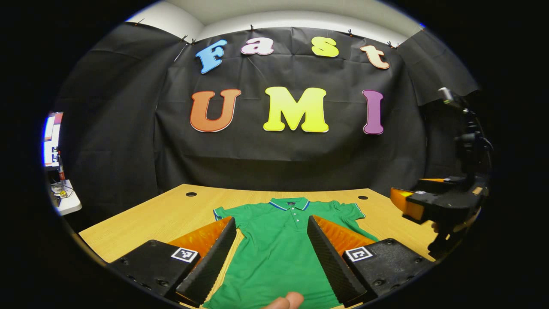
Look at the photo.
Quick one: depth of the surface at column 381, row 204? Answer: Roughly 43.6 cm
So how far away from us is the surface at column 337, row 80 in this picture? Answer: Roughly 59.2 cm
camera to the surface at column 384, row 182 distance pls Answer: Roughly 64.0 cm
Please give distance of the surface at column 176, row 189 from the surface at column 337, row 80. Answer: Roughly 107.4 cm
how far between the surface at column 166, row 144 and the surface at column 384, row 182 Answer: Roughly 134.3 cm
how far away is the surface at column 304, row 194 from the camera in this shot Answer: Roughly 61.8 cm
